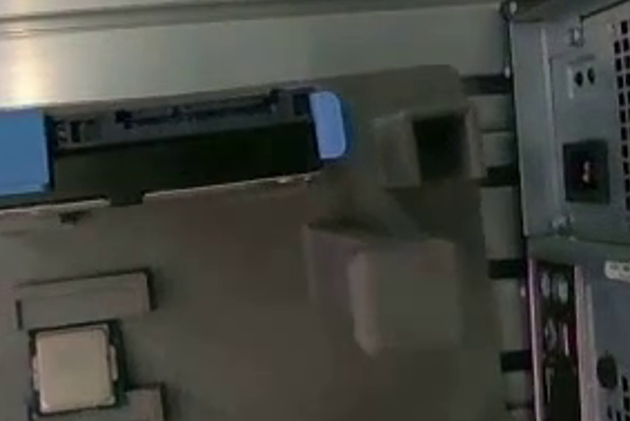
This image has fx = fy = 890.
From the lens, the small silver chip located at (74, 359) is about 35.7 centimeters away.
